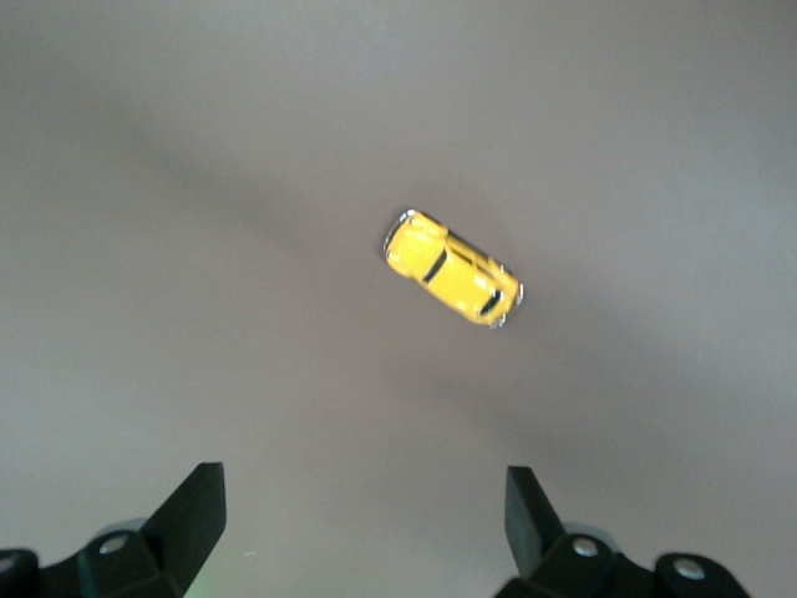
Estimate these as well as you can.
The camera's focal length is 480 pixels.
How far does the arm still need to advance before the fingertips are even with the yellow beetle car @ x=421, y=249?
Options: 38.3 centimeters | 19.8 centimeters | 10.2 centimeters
19.8 centimeters

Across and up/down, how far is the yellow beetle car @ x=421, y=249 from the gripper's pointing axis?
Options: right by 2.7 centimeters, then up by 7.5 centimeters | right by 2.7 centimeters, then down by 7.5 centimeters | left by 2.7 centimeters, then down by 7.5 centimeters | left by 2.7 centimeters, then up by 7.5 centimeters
right by 2.7 centimeters, then up by 7.5 centimeters

